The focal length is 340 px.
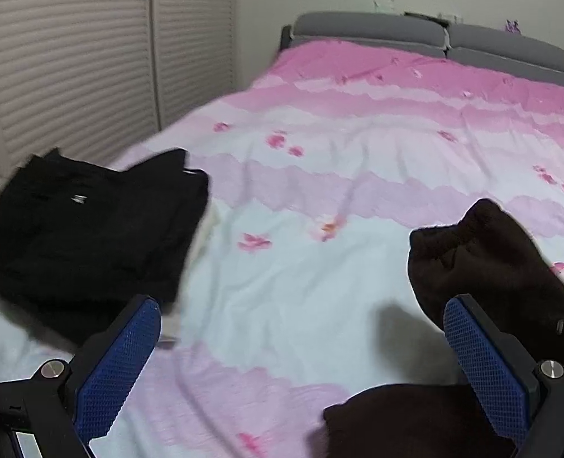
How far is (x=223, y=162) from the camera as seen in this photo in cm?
66.2

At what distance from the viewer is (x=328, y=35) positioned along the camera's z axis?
67.56 inches

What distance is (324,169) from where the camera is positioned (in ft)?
2.070

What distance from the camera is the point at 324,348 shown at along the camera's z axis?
33.8 cm

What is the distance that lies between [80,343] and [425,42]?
1989 millimetres

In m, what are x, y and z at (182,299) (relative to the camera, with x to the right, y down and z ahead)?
(-0.117, 0.084, 0.387)

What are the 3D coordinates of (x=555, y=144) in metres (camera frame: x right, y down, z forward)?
(0.765, -0.221, 0.714)

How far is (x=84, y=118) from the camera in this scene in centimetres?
115.3

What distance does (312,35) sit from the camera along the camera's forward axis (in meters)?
1.745

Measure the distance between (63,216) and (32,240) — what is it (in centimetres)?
5.5

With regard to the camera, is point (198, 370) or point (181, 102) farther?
point (181, 102)

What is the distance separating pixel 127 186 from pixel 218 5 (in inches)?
76.48

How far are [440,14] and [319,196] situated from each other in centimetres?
190.6

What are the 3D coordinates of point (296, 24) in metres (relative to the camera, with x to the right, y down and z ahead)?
(0.072, -1.217, 1.789)

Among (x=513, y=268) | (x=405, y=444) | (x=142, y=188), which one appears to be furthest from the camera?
(x=142, y=188)

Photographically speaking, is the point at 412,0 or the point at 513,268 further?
the point at 412,0

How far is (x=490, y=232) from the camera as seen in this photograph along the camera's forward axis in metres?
0.228

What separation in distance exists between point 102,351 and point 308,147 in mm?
660

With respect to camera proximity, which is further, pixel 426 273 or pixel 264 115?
pixel 264 115

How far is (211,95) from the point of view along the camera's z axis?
81.05 inches

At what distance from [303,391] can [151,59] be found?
5.337 ft

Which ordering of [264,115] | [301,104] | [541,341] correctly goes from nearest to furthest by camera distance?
[541,341] → [264,115] → [301,104]

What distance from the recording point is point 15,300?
0.297m
